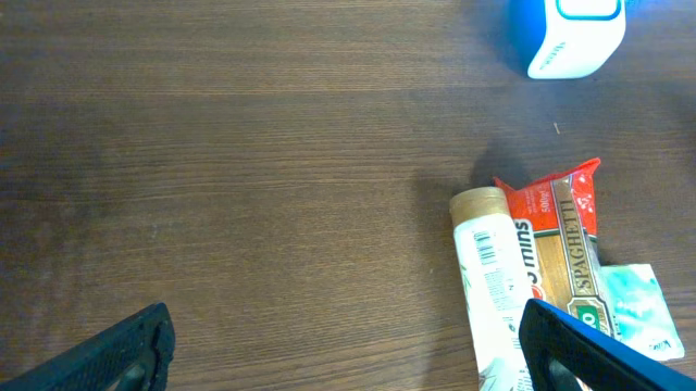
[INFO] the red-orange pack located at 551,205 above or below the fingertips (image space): above
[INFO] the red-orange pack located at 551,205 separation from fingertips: 263mm
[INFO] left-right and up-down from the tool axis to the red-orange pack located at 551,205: 170mm to the right, 64mm down
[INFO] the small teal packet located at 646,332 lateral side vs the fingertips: right
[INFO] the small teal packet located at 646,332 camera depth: 281mm
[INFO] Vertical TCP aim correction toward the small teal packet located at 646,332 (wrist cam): down
